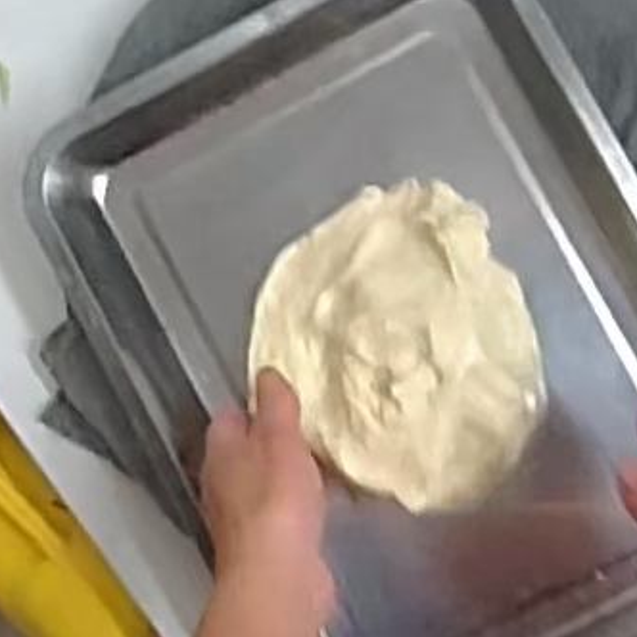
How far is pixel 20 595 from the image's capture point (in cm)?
91.1

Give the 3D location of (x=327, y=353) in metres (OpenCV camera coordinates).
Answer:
(0.005, 0.018, 0.645)

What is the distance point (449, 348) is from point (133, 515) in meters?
0.243

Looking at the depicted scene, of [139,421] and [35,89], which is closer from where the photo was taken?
[139,421]

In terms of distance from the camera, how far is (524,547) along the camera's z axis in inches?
26.77

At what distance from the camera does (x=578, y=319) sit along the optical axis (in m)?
0.667

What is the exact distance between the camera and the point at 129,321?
26.81 inches

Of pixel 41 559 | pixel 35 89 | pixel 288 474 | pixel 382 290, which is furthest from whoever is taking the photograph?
pixel 41 559

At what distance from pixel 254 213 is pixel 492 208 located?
133 millimetres

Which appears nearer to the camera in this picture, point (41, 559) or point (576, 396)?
point (576, 396)

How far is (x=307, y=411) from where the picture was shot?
645 mm

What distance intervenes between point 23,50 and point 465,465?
378mm

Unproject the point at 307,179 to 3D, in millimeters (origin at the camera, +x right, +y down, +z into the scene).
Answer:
(-6, -78, 688)

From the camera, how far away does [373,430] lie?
24.53 inches

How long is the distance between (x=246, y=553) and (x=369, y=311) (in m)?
0.166

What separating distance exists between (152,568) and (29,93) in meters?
0.299

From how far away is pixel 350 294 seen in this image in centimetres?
64.2

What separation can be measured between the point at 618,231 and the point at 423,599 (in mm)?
228

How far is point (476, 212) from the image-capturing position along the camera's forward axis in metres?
0.634

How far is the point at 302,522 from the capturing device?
540 mm

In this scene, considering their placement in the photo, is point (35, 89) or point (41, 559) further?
point (41, 559)

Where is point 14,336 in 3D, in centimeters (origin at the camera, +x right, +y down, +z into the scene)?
(-18.8, 1.0, 77.8)

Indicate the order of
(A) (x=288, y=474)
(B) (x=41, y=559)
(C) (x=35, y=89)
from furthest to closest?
(B) (x=41, y=559) > (C) (x=35, y=89) > (A) (x=288, y=474)
